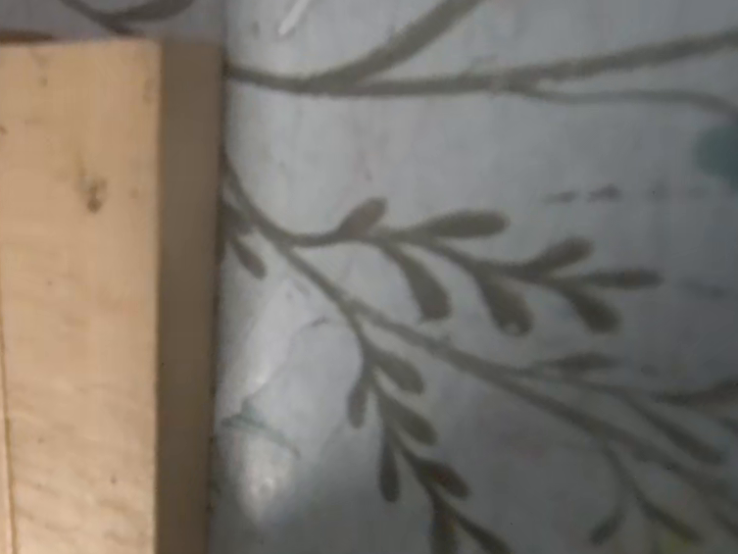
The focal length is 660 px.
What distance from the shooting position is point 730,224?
0.228 feet

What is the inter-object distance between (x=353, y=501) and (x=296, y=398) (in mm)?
14

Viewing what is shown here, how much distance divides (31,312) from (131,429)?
19 millimetres

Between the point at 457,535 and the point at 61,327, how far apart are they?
5.1 centimetres

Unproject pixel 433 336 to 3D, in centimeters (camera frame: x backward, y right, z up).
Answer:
(-7.8, 0.6, -0.6)

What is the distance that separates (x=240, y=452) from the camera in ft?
0.285

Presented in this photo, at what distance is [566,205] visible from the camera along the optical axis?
0.237ft

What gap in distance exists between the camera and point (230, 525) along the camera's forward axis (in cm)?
8.9

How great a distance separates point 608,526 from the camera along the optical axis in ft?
0.251

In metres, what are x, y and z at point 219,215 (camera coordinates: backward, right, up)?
(-0.081, -0.018, 0.007)

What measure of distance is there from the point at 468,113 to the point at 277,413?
3.8cm

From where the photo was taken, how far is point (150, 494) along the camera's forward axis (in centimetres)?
7.4

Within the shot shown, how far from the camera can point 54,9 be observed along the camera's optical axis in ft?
0.268

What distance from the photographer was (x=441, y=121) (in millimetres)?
73

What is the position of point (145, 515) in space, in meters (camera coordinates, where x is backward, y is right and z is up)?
(-0.075, -0.026, -0.027)

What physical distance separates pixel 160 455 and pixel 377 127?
4.2 cm

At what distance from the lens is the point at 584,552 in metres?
0.078

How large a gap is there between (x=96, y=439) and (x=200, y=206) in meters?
0.030
